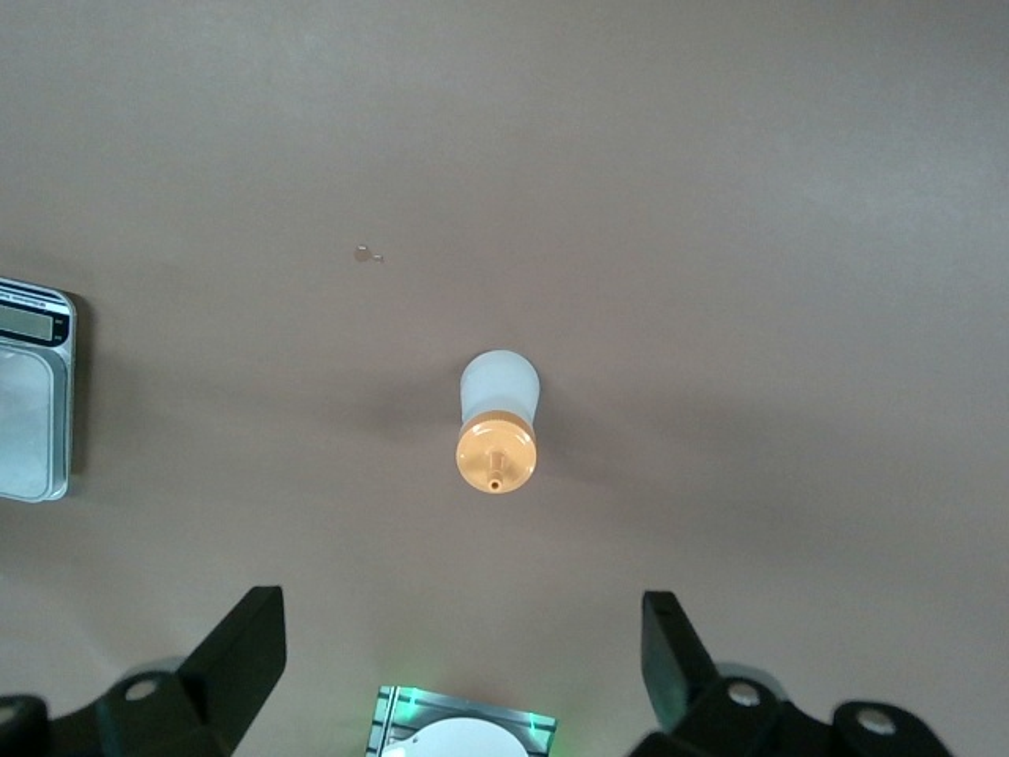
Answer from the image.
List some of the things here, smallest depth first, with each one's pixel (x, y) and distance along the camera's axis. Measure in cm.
- white round object: [495, 380]; 48.8 cm
- silver digital scale: [37, 324]; 52.6 cm

